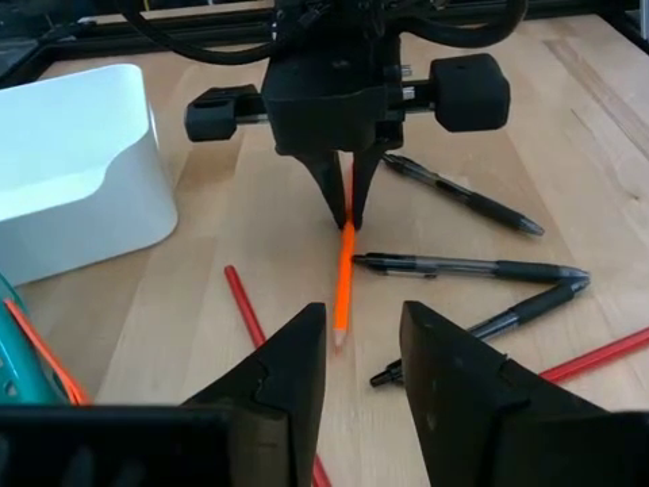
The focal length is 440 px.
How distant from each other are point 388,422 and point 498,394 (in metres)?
0.163

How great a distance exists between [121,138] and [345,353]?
0.276 metres

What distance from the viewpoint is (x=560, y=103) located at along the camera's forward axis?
1.341 ft

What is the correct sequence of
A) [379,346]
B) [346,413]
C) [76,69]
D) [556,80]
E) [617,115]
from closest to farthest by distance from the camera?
[346,413] < [379,346] < [617,115] < [556,80] < [76,69]

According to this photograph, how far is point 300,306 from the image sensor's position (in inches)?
10.51

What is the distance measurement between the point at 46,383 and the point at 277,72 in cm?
17.1

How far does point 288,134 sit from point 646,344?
217 millimetres

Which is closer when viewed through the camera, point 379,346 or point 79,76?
point 379,346

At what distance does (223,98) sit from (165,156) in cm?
14.4

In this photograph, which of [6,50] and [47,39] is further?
[6,50]

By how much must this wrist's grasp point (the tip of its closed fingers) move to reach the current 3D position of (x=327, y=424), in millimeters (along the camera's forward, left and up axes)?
(105, 9, -68)

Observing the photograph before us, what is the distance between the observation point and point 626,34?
510 millimetres

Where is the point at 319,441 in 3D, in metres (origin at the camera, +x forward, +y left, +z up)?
(0.208, 0.002, -0.095)

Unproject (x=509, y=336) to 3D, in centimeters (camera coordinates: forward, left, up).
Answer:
(24.0, -10.2, -5.1)

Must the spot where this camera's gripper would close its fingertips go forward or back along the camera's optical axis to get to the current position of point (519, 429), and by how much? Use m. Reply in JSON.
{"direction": "back", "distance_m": 0.055}

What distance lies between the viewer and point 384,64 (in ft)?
0.700

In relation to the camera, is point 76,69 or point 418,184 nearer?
point 418,184

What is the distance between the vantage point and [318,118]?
0.205 meters

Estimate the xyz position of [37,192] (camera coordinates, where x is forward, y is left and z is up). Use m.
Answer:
(0.374, 0.247, 0.043)

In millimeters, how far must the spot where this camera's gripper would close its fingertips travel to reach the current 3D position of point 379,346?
140

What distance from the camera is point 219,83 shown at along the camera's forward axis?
1.638 ft

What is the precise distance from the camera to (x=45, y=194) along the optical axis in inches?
14.60

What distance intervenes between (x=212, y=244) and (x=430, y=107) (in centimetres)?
17.2

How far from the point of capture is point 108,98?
35.8 cm

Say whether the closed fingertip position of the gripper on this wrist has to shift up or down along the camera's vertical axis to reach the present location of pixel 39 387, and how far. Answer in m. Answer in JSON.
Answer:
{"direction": "down", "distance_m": 0.024}

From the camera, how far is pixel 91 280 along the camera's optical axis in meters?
0.296

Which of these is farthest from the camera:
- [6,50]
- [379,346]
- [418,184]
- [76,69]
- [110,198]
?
[6,50]
